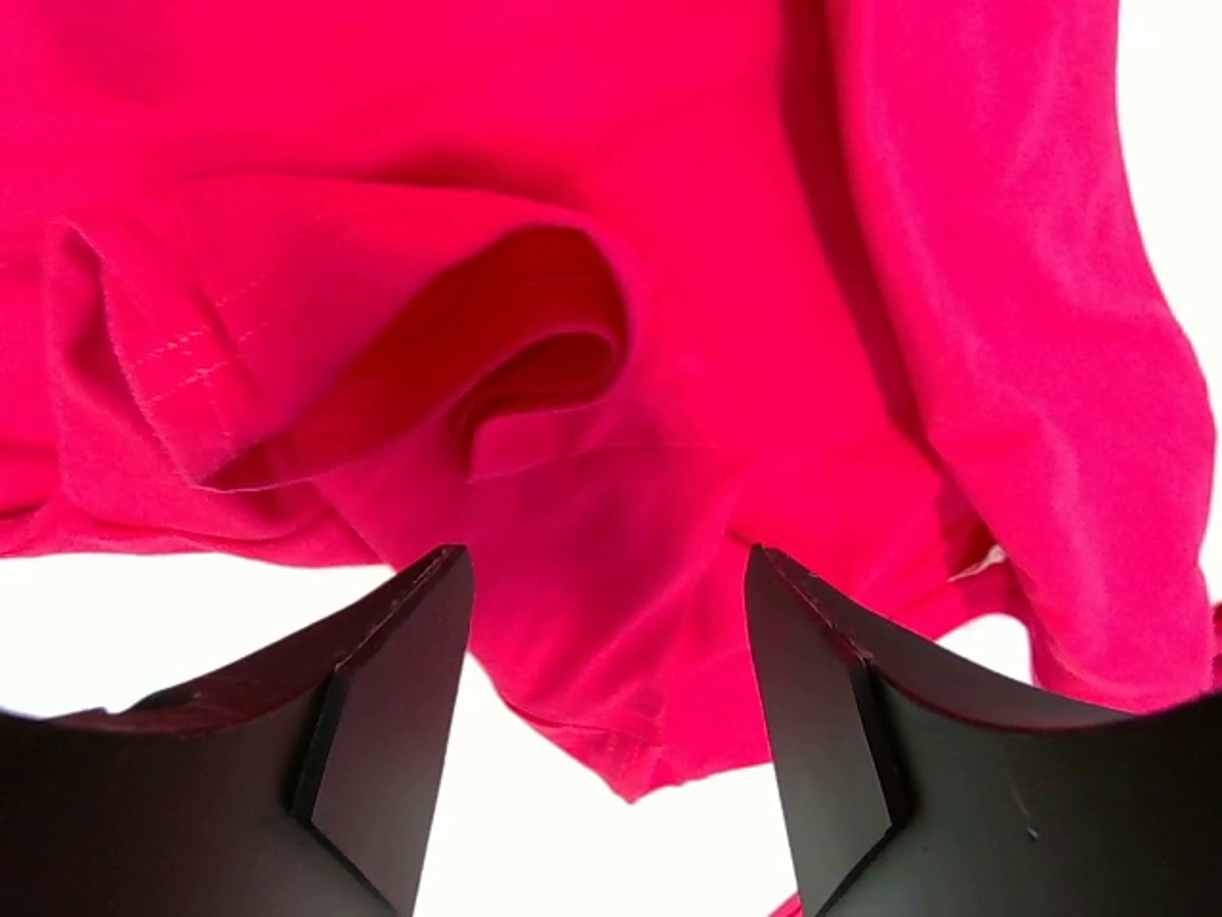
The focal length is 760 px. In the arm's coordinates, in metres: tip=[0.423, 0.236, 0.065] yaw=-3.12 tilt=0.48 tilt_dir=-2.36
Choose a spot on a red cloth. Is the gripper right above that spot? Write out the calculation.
Red cloth: pixel (600, 295)
Going straight down, the gripper lands at: (538, 445)
Gap right in the picture ~ 0.011 m
Gap up in the picture ~ 0.044 m
Picture right, in the arm's axes = (cos(yaw), sin(yaw)) = (cos(-3.12), sin(-3.12)) = (-1.000, -0.022)
Picture up, in the arm's axes = (-sin(yaw), cos(yaw)) = (0.022, -1.000)
Move = gap right * picture right + gap up * picture up = 0.011 * (-1.000, -0.022) + 0.044 * (0.022, -1.000) = (-0.010, -0.044) m
Target = tip + move = (0.423, 0.236) + (-0.010, -0.044) = (0.413, 0.192) m
Distance to move = sqrt((-0.010)**2 + (-0.044)**2) = 0.045 m
Lined up (within 0.02 m)? 0.045 >= 0.02, so no
